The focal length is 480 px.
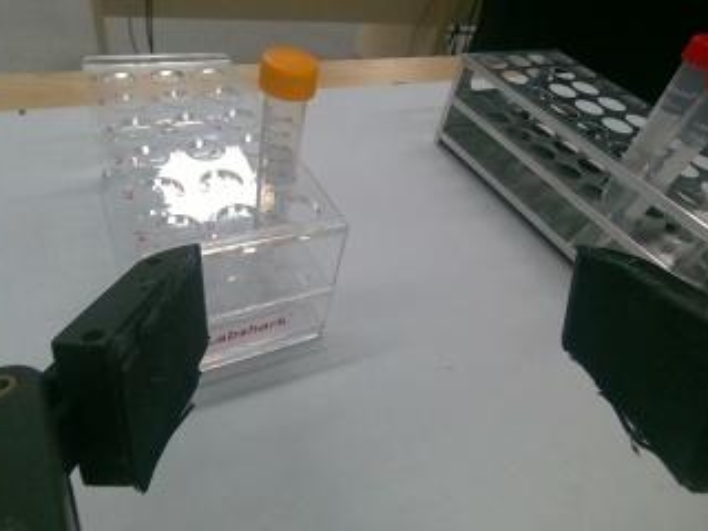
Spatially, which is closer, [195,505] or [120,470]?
[120,470]

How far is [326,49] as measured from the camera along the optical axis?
2260mm

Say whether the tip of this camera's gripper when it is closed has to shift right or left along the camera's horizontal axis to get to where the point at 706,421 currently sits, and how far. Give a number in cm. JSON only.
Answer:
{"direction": "right", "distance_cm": 4.4}

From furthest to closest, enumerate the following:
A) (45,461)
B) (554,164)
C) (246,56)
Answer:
(246,56)
(554,164)
(45,461)

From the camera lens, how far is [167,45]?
199.1cm

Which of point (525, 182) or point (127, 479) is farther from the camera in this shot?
point (525, 182)

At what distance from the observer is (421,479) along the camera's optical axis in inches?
7.71

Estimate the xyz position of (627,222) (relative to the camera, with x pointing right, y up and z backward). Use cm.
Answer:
(15.6, 2.5, -27.9)

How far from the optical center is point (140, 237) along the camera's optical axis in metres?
0.164

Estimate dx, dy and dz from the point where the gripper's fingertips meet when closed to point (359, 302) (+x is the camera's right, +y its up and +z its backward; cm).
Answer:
(-0.3, -1.8, -14.6)

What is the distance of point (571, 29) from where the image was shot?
125.4cm

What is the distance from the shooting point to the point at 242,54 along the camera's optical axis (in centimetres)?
207.0

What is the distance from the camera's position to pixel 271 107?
0.173 metres

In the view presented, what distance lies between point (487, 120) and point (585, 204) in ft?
0.313

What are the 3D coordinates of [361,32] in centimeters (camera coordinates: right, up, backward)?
(3.5, 108.5, -222.9)

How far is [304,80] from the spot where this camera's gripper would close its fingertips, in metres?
0.089

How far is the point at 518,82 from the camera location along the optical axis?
33.0 centimetres

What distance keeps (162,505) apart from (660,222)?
0.276 meters

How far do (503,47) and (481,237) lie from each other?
4.290 ft

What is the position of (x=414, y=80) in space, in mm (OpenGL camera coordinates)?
(67, 204, -531)

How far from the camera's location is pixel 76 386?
62mm

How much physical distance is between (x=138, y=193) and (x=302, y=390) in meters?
0.107

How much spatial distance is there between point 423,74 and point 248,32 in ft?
6.578

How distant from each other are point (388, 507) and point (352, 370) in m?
0.062

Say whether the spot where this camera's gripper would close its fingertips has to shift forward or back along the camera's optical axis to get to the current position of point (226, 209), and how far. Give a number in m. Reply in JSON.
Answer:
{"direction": "forward", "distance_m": 0.073}

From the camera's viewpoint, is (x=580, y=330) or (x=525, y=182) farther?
(x=525, y=182)

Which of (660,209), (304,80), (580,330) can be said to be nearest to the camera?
(580,330)
